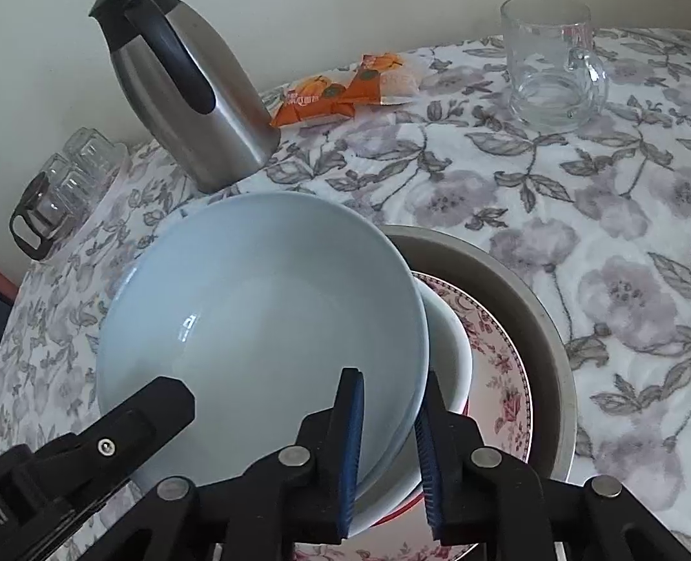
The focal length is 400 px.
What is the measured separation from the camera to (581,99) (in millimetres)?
270

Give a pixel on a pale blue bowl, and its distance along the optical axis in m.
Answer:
(257, 312), 0.154 m

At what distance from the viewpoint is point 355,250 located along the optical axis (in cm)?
12.9

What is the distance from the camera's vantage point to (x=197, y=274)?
0.151m

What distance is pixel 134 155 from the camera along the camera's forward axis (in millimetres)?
631

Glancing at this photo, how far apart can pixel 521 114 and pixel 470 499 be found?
1.154 feet

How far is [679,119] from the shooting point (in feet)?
0.847

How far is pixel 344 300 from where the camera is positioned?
136 mm

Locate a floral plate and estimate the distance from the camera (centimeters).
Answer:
(503, 370), 18.9 centimeters

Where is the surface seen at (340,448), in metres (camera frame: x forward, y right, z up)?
(0.082, -0.002, -0.037)

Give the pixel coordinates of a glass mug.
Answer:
[551, 60]

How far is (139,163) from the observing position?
599 mm

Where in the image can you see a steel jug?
(180,99)

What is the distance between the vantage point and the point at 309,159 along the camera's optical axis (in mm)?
395

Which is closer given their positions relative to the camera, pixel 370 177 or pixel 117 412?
pixel 117 412

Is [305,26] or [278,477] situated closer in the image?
[278,477]

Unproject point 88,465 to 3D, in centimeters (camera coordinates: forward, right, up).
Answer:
(8.0, -6.8, -4.8)

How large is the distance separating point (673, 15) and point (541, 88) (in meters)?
0.394

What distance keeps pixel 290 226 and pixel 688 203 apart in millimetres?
305

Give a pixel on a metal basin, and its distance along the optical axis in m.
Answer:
[555, 337], 0.176 m

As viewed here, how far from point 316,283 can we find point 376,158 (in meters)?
0.255

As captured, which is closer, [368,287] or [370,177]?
[368,287]
